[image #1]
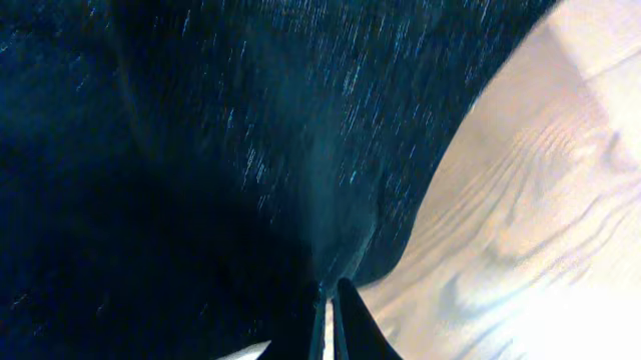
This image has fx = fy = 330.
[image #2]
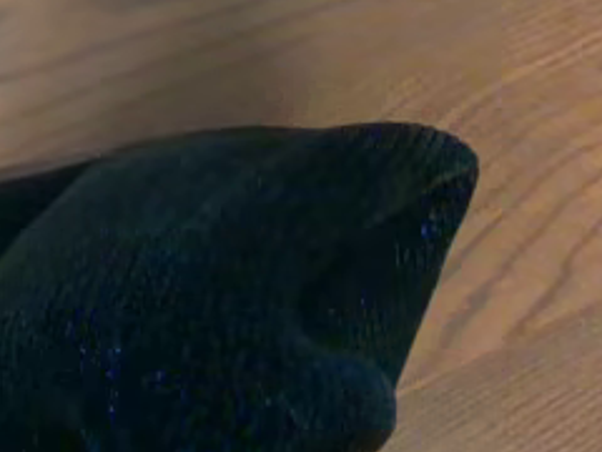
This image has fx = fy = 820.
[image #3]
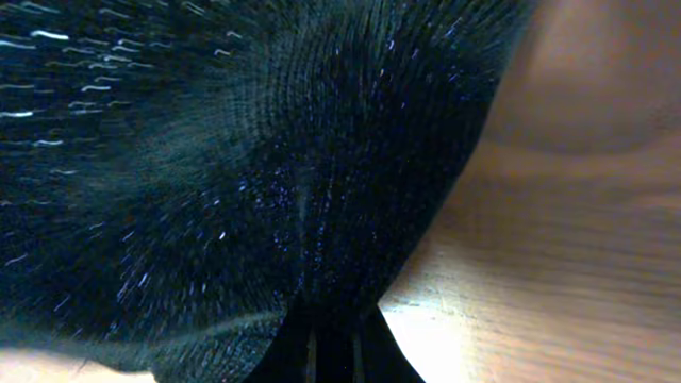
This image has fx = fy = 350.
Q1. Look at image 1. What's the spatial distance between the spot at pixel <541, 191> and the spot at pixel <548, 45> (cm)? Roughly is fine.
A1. 28

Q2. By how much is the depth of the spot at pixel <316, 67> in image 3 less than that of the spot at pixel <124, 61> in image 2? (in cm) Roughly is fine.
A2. 31

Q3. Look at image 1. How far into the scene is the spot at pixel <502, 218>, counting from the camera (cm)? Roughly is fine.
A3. 34

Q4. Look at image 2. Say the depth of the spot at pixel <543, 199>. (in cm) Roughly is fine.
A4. 44

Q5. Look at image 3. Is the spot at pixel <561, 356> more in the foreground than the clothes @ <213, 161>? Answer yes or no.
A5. Yes

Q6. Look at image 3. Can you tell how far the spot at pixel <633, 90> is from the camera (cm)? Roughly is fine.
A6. 11

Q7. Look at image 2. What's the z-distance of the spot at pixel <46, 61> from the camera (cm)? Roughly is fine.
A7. 44

